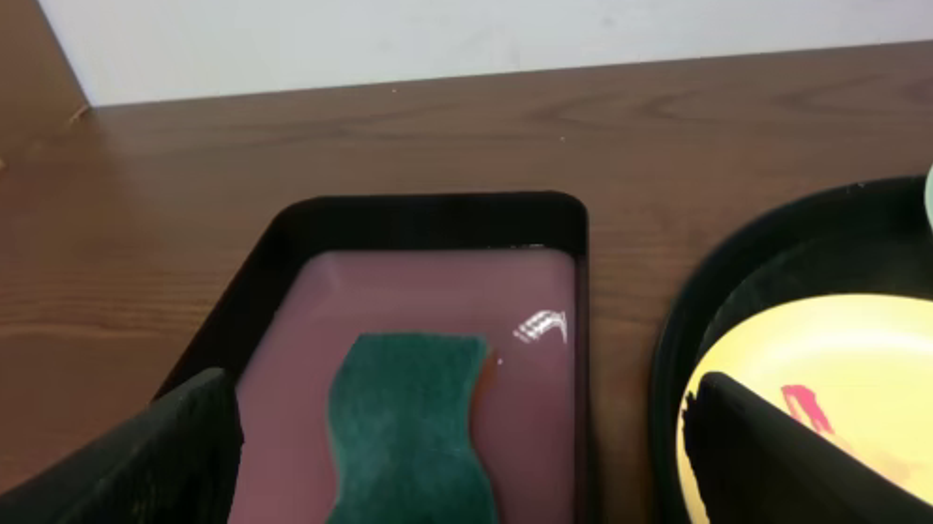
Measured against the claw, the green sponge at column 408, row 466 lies left.
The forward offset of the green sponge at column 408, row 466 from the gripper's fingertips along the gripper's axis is 91 millimetres.
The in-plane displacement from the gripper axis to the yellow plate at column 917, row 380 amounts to 194 millimetres to the right and 115 millimetres down.
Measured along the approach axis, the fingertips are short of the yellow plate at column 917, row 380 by 125 millimetres.
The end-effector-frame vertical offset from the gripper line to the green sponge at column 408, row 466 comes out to 127 millimetres down.
